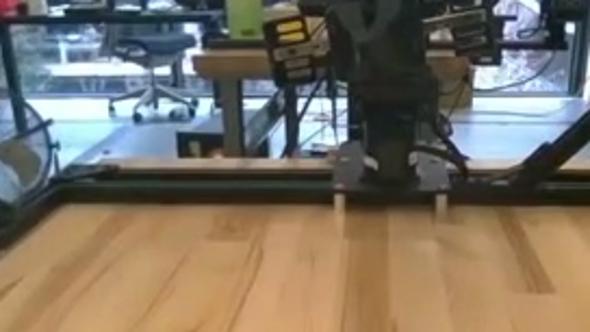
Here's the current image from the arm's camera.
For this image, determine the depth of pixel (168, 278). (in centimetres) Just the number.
59.5
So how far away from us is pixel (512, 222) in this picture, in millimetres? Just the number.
696
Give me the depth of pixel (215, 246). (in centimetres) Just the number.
66.3
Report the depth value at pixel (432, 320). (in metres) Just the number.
0.503
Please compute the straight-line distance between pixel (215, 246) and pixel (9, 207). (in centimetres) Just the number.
20.7
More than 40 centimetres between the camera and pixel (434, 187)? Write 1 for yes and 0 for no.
1
